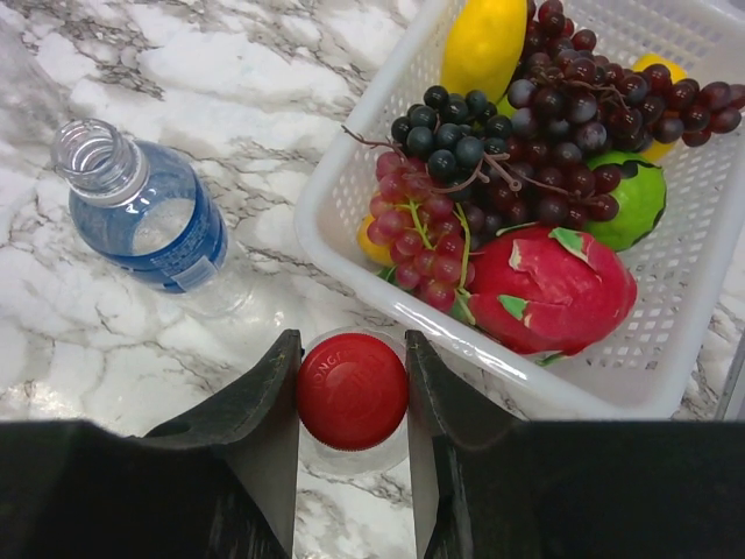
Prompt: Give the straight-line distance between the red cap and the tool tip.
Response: 2.9 centimetres

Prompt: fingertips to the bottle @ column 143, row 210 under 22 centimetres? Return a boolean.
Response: true

